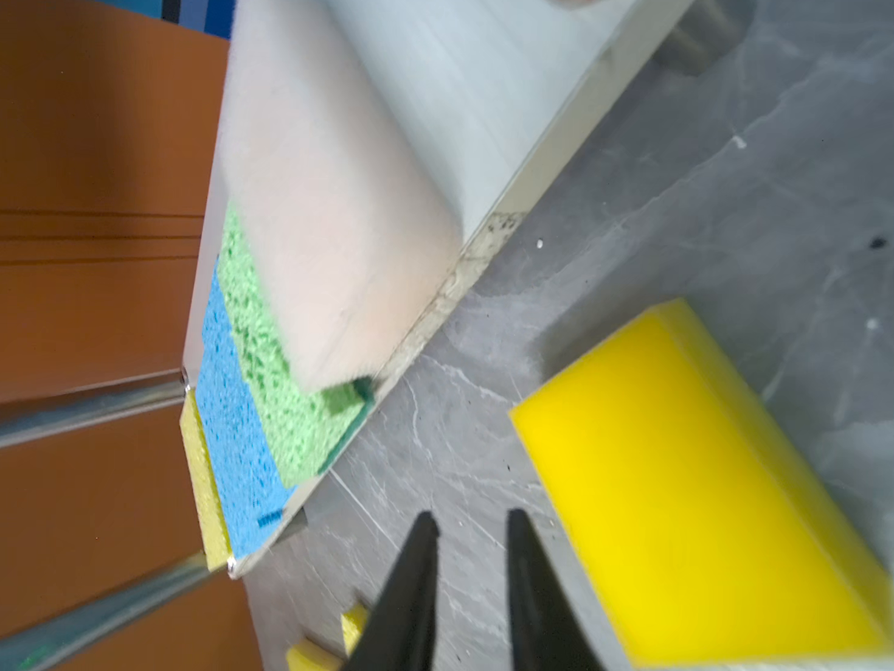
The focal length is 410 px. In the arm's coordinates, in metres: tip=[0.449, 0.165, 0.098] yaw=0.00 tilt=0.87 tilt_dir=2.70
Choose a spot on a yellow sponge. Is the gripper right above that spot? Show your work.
Yellow sponge: pixel (725, 558)
Where the gripper would land: (594, 446)
Error right in the picture ~ 0.039 m
Error up in the picture ~ -0.016 m
Picture right, in the arm's axes = (cos(yaw), sin(yaw)) = (cos(0.00), sin(0.00)) = (1.000, 0.000)
Picture up, in the arm's axes = (-sin(yaw), cos(yaw)) = (0.000, 1.000)
Move = error right * picture right + error up * picture up = 0.039 * (1.000, 0.000) + (-0.016) * (0.000, 1.000) = (0.039, -0.016) m
New position = tip + move = (0.449, 0.165) + (0.039, -0.016) = (0.488, 0.149) m
Length of the move = sqrt(0.039**2 + (-0.016)**2) = 0.042 m
Lined up (within 0.02 m)? 0.042 >= 0.02, so no
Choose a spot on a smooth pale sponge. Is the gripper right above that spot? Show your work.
Smooth pale sponge: pixel (352, 225)
Where the gripper would land: (594, 446)
Error right in the picture ~ -0.032 m
Error up in the picture ~ 0.065 m
Picture right, in the arm's axes = (cos(yaw), sin(yaw)) = (cos(0.00), sin(0.00)) = (1.000, 0.000)
Picture up, in the arm's axes = (-sin(yaw), cos(yaw)) = (0.000, 1.000)
Move = error right * picture right + error up * picture up = -0.032 * (1.000, 0.000) + 0.065 * (0.000, 1.000) = (-0.032, 0.065) m
New position = tip + move = (0.449, 0.165) + (-0.032, 0.065) = (0.417, 0.230) m
Length of the move = sqrt((-0.032)**2 + 0.065**2) = 0.072 m
Lined up (within 0.02 m)? 0.072 >= 0.02, so no
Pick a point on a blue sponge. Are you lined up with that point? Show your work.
Blue sponge: pixel (255, 494)
Where the gripper would land: (594, 446)
Error right in the picture ~ -0.164 m
Error up in the picture ~ -0.065 m
Picture right, in the arm's axes = (cos(yaw), sin(yaw)) = (cos(0.00), sin(0.00)) = (1.000, 0.000)
Picture up, in the arm's axes = (-sin(yaw), cos(yaw)) = (0.000, 1.000)
Move = error right * picture right + error up * picture up = -0.164 * (1.000, 0.000) + (-0.065) * (0.000, 1.000) = (-0.164, -0.065) m
New position = tip + move = (0.449, 0.165) + (-0.164, -0.065) = (0.285, 0.100) m
Length of the move = sqrt((-0.164)**2 + (-0.065)**2) = 0.176 m
Lined up (within 0.02 m)? 0.176 >= 0.02, so no
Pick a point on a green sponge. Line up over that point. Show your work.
Green sponge: pixel (308, 423)
Where the gripper would land: (594, 446)
Error right in the picture ~ -0.079 m
Error up in the picture ~ 0.000 m
Picture right, in the arm's axes = (cos(yaw), sin(yaw)) = (cos(0.00), sin(0.00)) = (1.000, 0.000)
Picture up, in the arm's axes = (-sin(yaw), cos(yaw)) = (0.000, 1.000)
Move = error right * picture right + error up * picture up = -0.079 * (1.000, 0.000) + 0.000 * (0.000, 1.000) = (-0.079, 0.000) m
New position = tip + move = (0.449, 0.165) + (-0.079, 0.000) = (0.370, 0.165) m
Length of the move = sqrt((-0.079)**2 + 0.000**2) = 0.079 m
Lined up already (within 0.02 m)? 0.079 >= 0.02, so no
